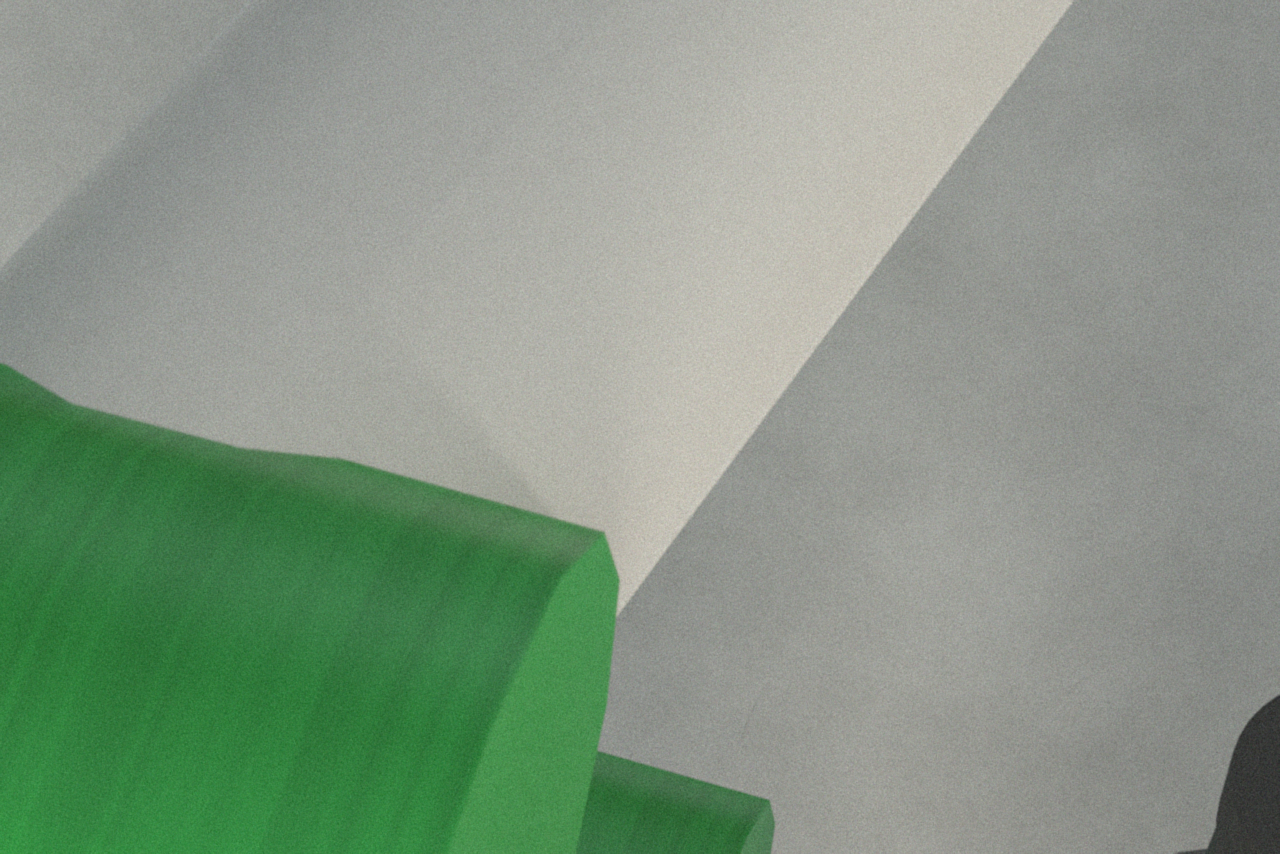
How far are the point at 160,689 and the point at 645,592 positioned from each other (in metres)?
0.542

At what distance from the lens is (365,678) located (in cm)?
45.9

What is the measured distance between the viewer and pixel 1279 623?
99.5 centimetres

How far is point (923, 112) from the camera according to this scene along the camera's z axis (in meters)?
0.575

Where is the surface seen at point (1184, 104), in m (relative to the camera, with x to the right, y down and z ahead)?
(0.117, -0.069, 1.051)

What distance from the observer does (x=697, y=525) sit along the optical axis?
3.296 feet

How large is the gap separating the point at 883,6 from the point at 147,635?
0.480 feet

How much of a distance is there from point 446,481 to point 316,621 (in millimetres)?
44

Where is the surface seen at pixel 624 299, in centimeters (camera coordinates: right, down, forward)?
(-0.2, -1.4, 52.8)

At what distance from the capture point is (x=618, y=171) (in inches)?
20.95

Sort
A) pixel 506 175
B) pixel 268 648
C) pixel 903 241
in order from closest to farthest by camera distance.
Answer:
1. pixel 268 648
2. pixel 506 175
3. pixel 903 241

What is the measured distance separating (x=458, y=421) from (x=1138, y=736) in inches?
19.45

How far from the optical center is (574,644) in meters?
0.496

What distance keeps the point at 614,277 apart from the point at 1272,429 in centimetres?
50.7

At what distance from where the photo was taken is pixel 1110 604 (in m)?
0.997

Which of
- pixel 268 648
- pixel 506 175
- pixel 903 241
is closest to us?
pixel 268 648

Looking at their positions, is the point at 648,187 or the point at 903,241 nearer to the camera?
the point at 648,187

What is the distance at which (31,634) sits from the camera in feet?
1.510

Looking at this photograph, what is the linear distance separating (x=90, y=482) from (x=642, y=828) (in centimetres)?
27.7

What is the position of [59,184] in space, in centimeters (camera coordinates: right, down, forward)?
(-12.4, -5.2, 104.1)

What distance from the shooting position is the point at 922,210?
1.039 meters

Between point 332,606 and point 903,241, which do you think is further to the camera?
point 903,241

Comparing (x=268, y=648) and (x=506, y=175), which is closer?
(x=268, y=648)
